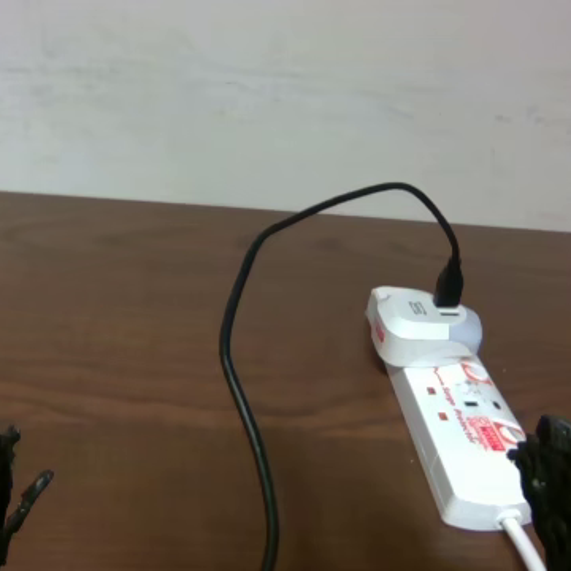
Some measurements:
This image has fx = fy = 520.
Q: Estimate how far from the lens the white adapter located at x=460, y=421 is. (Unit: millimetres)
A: 309
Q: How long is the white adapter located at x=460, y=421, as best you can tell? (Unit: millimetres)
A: 157
